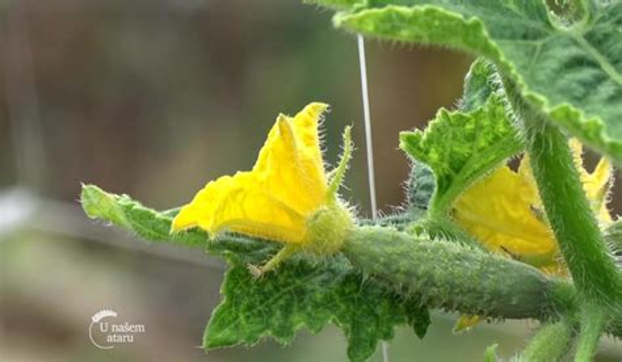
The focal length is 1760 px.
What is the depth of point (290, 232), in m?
0.379
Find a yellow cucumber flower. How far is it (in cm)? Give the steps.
Pixel: (280, 192)
Edges: (172, 231), (348, 160)
Size in pixels = √((348 - 172)² + (231 - 160)²) = 190 px
True size ≈ 4.0 cm
Depth = focal length × true size / size in pixels = 1760 × 4.0 / 190 = 37.1 cm
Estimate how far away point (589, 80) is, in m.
0.322
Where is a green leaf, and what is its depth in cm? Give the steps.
Pixel: (465, 139)
Edges: (429, 210), (492, 70)
Size in pixels = √((492 - 429)² + (210 - 70)²) = 154 px
True size ≈ 3.5 cm
Depth = focal length × true size / size in pixels = 1760 × 3.5 / 154 = 40.0 cm
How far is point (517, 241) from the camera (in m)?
0.408
